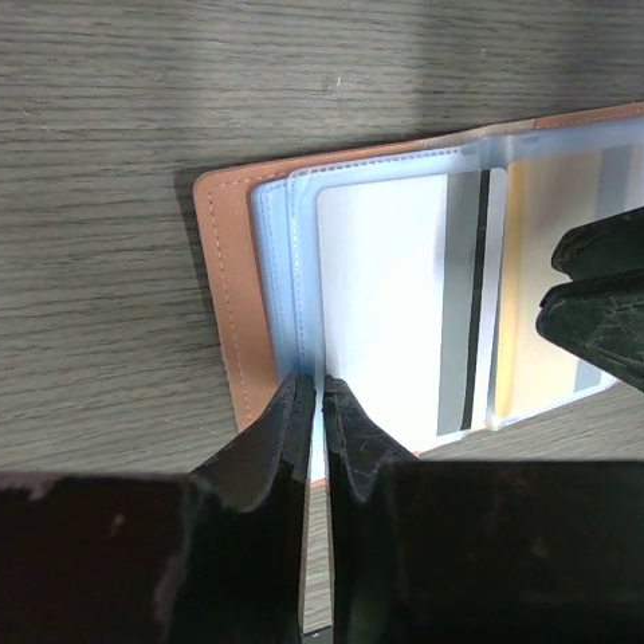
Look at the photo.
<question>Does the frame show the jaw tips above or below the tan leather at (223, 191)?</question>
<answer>In the frame, the jaw tips are below the tan leather at (223, 191).</answer>
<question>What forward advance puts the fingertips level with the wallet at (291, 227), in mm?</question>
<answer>21 millimetres more.</answer>
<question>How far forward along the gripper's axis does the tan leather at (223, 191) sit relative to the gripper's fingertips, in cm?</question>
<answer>2.3 centimetres along the approach axis.</answer>
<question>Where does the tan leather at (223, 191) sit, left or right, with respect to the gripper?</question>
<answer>Should be left.</answer>
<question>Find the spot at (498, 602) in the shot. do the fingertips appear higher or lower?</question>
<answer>The fingertips are higher in the shot.</answer>
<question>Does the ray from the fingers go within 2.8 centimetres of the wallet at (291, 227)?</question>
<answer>No.</answer>
